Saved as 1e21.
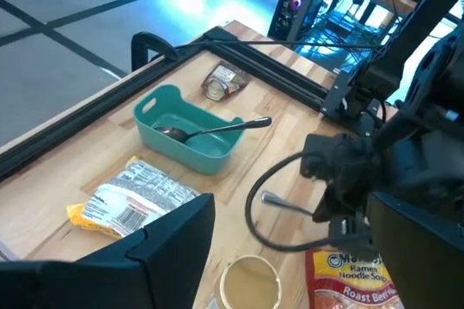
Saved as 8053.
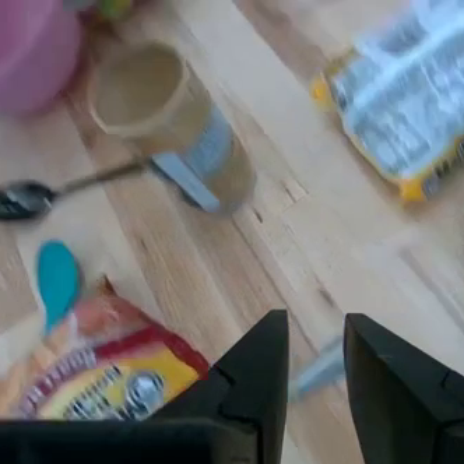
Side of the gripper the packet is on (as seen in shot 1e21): left
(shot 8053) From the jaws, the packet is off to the right as seen in the photo.
